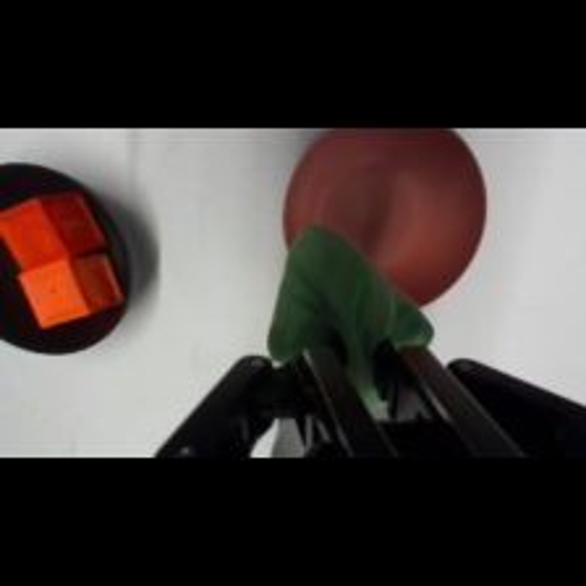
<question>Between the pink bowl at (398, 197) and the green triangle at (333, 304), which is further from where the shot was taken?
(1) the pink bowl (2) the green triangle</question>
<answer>1</answer>
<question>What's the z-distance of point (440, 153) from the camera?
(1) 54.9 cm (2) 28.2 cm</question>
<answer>2</answer>
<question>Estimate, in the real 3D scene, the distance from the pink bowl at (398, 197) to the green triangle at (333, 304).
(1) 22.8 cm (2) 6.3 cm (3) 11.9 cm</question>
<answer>1</answer>
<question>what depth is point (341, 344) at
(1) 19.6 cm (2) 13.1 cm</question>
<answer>2</answer>
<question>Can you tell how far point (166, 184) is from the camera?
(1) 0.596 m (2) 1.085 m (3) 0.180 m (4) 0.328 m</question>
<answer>4</answer>
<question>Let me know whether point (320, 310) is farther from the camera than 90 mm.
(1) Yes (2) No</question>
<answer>1</answer>
